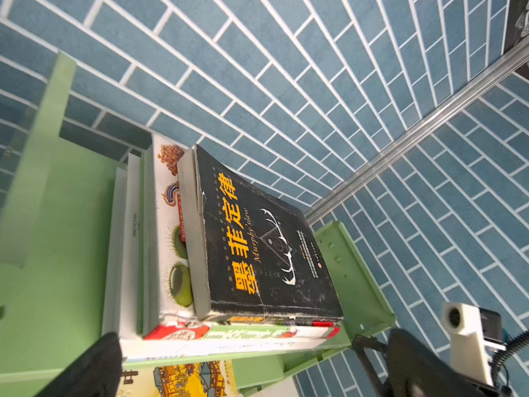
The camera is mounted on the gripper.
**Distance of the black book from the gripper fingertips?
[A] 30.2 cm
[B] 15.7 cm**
B

